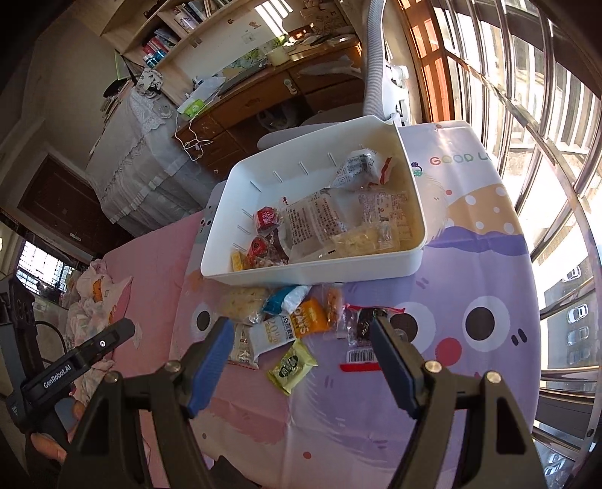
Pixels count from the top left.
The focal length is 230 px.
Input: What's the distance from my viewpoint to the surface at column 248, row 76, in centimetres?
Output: It's roughly 89.2 centimetres from the lens.
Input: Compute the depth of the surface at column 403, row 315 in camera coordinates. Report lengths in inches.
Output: Approximately 10.1 inches.
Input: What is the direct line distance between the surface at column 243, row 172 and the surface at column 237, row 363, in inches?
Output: Just about 14.2 inches.
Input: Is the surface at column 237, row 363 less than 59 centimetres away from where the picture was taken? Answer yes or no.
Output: yes
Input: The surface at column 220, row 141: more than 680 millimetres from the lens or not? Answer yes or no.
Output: yes
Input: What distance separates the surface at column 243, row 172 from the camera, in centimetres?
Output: Approximately 43.9 centimetres.
